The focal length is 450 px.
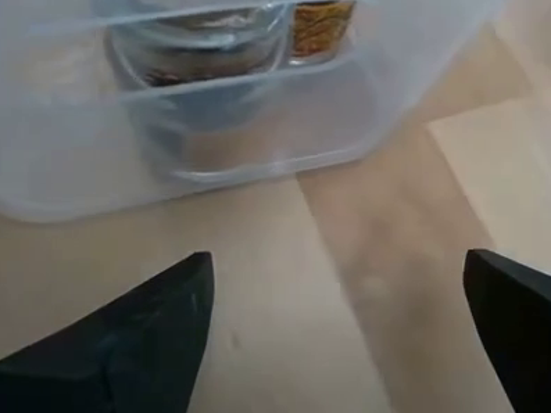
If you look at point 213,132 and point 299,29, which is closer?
point 213,132

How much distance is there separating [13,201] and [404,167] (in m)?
0.110

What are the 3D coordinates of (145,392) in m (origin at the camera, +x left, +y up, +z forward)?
(0.020, -0.029, 0.072)

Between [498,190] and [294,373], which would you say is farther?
[498,190]

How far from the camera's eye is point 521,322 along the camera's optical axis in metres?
0.083

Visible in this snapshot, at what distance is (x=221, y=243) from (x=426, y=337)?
59 mm

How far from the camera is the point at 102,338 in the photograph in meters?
0.066

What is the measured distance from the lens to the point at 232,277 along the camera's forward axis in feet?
0.391

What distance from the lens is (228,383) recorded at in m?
0.108

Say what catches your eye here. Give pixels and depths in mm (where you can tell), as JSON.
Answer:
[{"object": "clear tray wall", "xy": [61, 158]}, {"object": "squat jar", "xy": [192, 39], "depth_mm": 81}]

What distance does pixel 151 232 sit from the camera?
4.82 inches

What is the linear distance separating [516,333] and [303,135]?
0.079m

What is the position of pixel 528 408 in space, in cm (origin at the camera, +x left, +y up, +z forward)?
(-4.7, -3.7, 8.2)

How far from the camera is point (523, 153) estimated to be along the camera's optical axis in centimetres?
14.3

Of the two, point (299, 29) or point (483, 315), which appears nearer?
point (483, 315)

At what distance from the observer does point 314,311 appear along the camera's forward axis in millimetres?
117

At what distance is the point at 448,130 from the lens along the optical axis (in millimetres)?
144

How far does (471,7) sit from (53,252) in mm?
167
